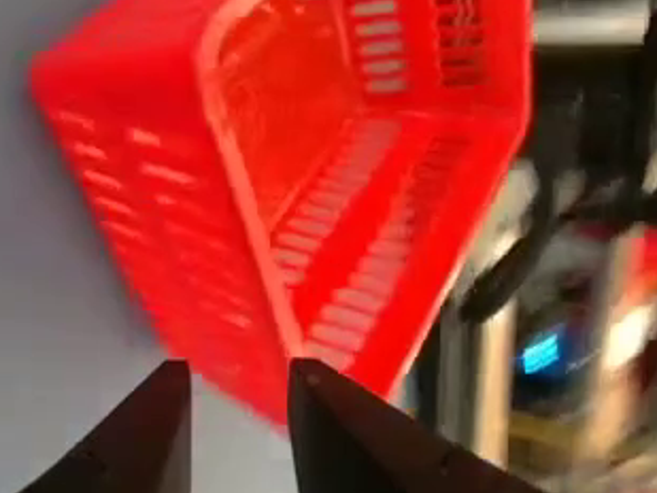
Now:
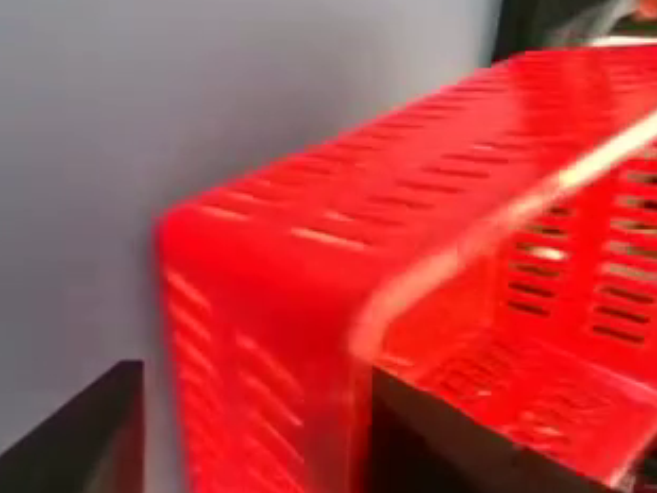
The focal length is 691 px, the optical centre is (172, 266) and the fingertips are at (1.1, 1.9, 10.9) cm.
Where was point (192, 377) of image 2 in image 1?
[104, 200]
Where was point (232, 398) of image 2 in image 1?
[142, 196]
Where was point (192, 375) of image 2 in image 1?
[103, 198]
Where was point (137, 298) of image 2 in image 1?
[30, 149]
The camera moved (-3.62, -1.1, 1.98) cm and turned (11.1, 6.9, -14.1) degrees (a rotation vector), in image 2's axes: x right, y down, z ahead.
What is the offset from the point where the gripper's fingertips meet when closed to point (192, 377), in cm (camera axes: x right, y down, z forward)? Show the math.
In image 1: (104, 200)
Lens distortion: small
Corrected for the turn = (104, 200) rotated by (-11.1, -6.9, 14.1) degrees = (21, 308)
Disparity in x = 21 − 192 = -171 px
Pixels from centre = 21 − 172 = -151 px
Depth = (focal length × move right − pixels from centre × move ahead) / disparity = (691 × (-3.62) − (-151) × 1.98) / (-171) = (-2501.42 − (-298.98)) / (-171) = -2202.44 / (-171) = 12.9 cm
Right of the camera = (x − centre x) × depth / focal length = (192 − 172) × 12.9 / 691 = 0.4 cm
Down from the camera = (y − centre y) × depth / focal length = (377 − 266) × 12.9 / 691 = 2.1 cm
Offset = (right, down, depth) − fingertips = (0.4, 2.1, 12.9) − (1.1, 1.9, 10.9) = (-0.7, 0.2, 2.0) cm
Would the fingertips close on that exact spot? no
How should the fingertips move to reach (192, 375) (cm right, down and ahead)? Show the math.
In image 1: (103, 198)
Lens distortion: small
Corrected for the turn = (103, 198) rotated by (-11.1, -6.9, 14.1) degrees = (21, 306)
Disparity in x = 21 − 192 = -171 px
Pixels from centre = 21 − 172 = -151 px
Depth = (focal length × move right − pixels from centre × move ahead) / disparity = (691 × (-3.62) − (-151) × 1.98) / (-171) = (-2501.42 − (-298.98)) / (-171) = -2202.44 / (-171) = 12.9 cm
Right of the camera = (x − centre x) × depth / focal length = (192 − 172) × 12.9 / 691 = 0.4 cm
Down from the camera = (y − centre y) × depth / focal length = (375 − 266) × 12.9 / 691 = 2.0 cm
Offset = (right, down, depth) − fingertips = (0.4, 2.0, 12.9) − (1.1, 1.9, 10.9) = (-0.7, 0.1, 2.0) cm
Would the fingertips close on that exact spot? no
